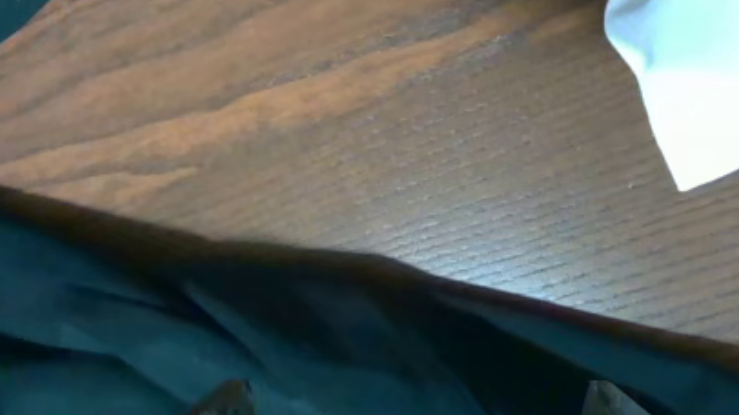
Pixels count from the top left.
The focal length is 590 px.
Give me the range from the camera to the surface at column 596, row 352. No need to be exact.
around 8in

Does the surface at column 37, row 124 or the surface at column 583, row 363 sit farther from the camera?
the surface at column 37, row 124

How far from the camera would you say the surface at column 714, row 182 is? No need to be exact.
around 7in

the depth at the surface at column 643, row 150? No need to be exact.
around 7in

Is the surface at column 570, row 408 nearer the camera than the surface at column 208, row 335, or is it the reverse?
the surface at column 570, row 408

